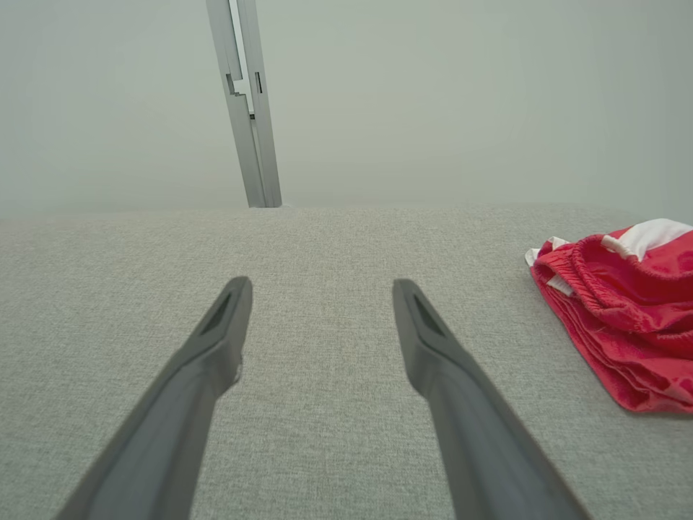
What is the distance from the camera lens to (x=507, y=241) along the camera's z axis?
0.360 metres

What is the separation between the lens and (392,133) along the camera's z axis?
692 millimetres

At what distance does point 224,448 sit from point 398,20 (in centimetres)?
66.1

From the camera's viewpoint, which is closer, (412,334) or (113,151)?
(412,334)

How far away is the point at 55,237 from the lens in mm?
396

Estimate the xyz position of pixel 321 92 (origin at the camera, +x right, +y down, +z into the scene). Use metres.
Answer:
(-0.046, -0.308, 0.651)

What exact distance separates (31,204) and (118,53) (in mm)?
450

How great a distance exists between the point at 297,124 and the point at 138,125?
32.6cm

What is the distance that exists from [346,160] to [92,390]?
1.983 feet

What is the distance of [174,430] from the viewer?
60mm

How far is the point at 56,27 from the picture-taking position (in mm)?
573

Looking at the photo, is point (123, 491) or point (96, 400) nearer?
point (123, 491)

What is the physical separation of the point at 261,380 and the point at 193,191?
643 millimetres

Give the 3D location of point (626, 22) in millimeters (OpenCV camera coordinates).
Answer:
(456, -388, 597)

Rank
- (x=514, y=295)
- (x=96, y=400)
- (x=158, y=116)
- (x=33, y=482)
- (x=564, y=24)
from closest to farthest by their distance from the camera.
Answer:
(x=33, y=482)
(x=96, y=400)
(x=514, y=295)
(x=564, y=24)
(x=158, y=116)

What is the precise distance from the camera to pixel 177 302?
28.1cm

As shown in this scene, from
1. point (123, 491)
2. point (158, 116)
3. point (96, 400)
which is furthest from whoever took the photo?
point (158, 116)

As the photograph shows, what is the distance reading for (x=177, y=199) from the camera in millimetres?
762

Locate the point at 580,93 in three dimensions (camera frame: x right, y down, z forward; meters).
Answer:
(0.412, -0.295, 0.658)

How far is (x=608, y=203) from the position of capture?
771mm

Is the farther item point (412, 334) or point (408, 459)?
point (408, 459)

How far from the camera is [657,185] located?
75.1 centimetres

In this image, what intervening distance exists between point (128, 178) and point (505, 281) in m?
0.770
